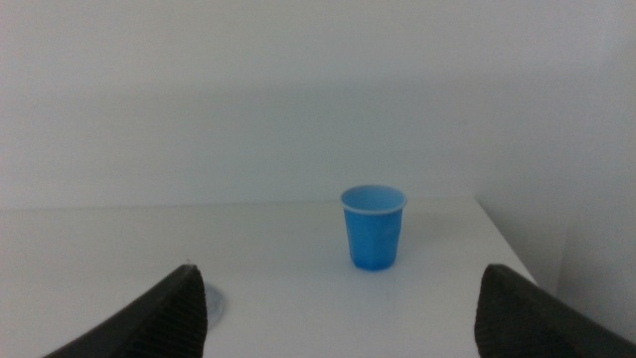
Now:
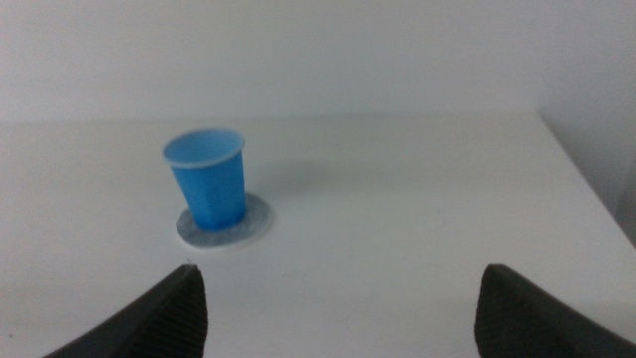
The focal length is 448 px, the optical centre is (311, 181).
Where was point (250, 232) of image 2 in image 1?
hidden
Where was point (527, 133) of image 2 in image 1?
[465, 219]
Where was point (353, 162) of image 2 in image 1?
[306, 248]
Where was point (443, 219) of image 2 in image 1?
[390, 304]
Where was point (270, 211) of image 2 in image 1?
[224, 299]
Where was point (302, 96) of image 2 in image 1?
[258, 183]
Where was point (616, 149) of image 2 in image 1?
[548, 232]
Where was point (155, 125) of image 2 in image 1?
[111, 211]
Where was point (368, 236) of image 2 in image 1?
[318, 323]
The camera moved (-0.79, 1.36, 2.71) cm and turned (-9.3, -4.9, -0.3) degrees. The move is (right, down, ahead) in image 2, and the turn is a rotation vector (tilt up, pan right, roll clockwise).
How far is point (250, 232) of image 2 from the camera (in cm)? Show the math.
In image 1: hidden, so can't triangulate
Estimated depth ≈ 41.0 cm
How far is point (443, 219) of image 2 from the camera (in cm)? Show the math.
In image 1: (390, 304)
Lens distortion: small
Without the rotation = (390, 304) rotated by (9.3, 4.9, 0.3) degrees = (427, 231)
Shift in x = 427 - 443 = -16 px
Pixels from centre = 427 - 311 = 116 px
Depth = (focal length · move right - pixels from centre · move ahead) / shift = (448 · (-0.79) - 116 · 2.71) / (-16) = (-353.92 - 314.36) / (-16) = -668.28 / (-16) = 41.8 cm
